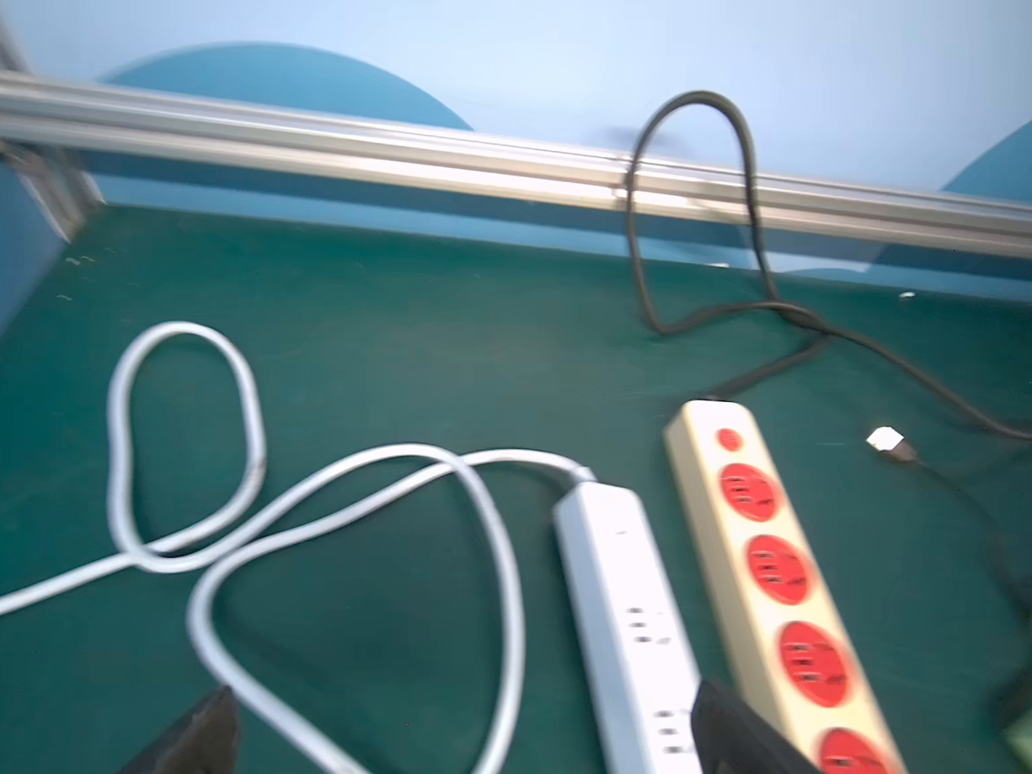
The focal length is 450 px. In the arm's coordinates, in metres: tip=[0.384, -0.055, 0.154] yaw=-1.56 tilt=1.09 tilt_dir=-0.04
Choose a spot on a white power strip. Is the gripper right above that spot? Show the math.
White power strip: at (623, 605)
Spot straight below the gripper: (432, 738)
Offset right in the image ≈ 0.087 m
Offset up in the image ≈ 0.048 m
Image right, in the arm's axes = (cos(yaw), sin(yaw)) = (cos(-1.56), sin(-1.56)) = (0.011, -1.000)
Image up, in the arm's axes = (-sin(yaw), cos(yaw)) = (1.000, 0.011)
Move = offset right × image right + offset up × image up = 0.087 × (0.011, -1.000) + 0.048 × (1.000, 0.011) = (0.049, -0.086) m
New position = tip + move = (0.384, -0.055) + (0.049, -0.086) = (0.433, -0.141) m
Length of the move = √(0.049² + (-0.086)²) = 0.099 m
Lined up (within 0.02 m)? 0.099 ≥ 0.02, so no
